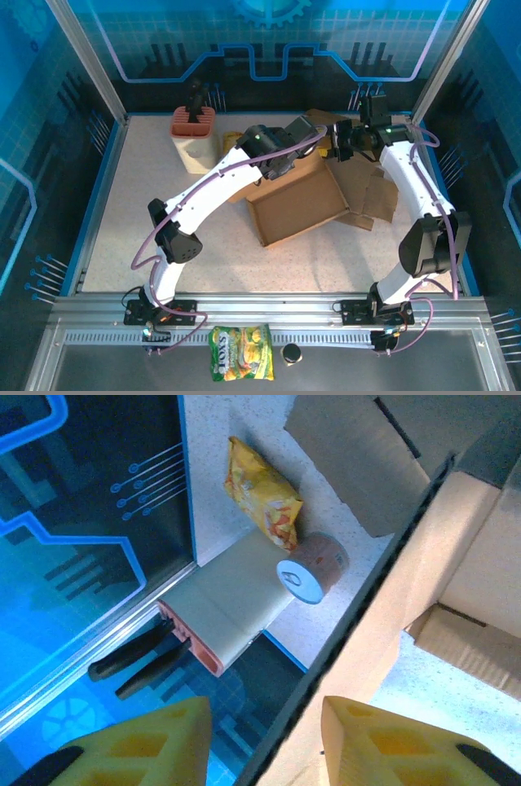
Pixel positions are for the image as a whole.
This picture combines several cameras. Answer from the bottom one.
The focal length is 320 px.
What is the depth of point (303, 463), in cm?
36.3
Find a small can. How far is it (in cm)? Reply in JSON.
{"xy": [313, 570], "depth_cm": 38.8}
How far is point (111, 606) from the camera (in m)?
0.755
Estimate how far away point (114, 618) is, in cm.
80.9
